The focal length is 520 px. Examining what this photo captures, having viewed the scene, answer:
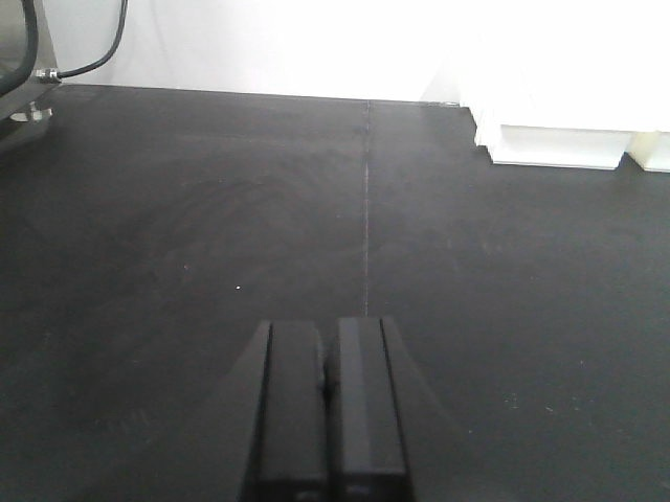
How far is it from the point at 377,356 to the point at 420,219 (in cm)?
37.9

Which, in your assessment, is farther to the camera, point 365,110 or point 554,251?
point 365,110

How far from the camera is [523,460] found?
26.6 cm

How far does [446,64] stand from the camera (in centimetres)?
71.7

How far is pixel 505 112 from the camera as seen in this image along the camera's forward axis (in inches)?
20.36

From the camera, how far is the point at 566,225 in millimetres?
461

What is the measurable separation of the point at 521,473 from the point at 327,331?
13.9 cm

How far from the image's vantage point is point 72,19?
0.715m

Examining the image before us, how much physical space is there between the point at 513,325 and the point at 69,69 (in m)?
0.701

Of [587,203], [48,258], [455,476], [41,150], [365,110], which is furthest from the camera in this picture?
[365,110]

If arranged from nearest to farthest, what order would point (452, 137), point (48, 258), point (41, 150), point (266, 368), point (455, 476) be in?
point (455, 476)
point (266, 368)
point (48, 258)
point (41, 150)
point (452, 137)

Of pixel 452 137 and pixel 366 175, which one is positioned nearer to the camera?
pixel 366 175

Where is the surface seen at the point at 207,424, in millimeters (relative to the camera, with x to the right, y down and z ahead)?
(-17, 29, 77)

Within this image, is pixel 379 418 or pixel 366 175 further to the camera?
pixel 366 175

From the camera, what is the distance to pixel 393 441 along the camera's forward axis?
75 millimetres

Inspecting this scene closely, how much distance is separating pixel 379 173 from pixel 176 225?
8.54 inches

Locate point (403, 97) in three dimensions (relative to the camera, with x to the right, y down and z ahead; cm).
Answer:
(11.4, -19.0, 74.5)

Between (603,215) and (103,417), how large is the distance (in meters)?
0.439

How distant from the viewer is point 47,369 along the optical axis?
0.309 metres

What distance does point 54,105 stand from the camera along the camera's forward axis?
27.29 inches

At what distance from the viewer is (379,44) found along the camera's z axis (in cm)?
71.1

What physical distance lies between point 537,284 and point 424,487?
1.173 ft

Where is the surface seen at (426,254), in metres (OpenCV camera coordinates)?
(0.083, 0.020, 0.419)
